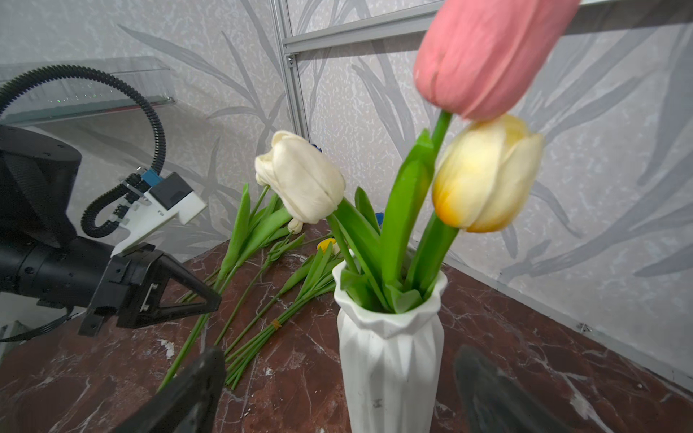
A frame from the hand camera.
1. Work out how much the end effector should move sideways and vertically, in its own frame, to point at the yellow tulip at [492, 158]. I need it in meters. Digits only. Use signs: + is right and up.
+0.054, +0.067
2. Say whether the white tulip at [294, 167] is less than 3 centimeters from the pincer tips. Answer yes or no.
no
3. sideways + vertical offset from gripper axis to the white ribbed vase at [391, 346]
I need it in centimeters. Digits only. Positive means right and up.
+3.4, -4.5
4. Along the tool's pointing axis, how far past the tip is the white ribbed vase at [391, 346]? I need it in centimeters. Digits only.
3.8
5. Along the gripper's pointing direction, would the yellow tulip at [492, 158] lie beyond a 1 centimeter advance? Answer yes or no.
yes
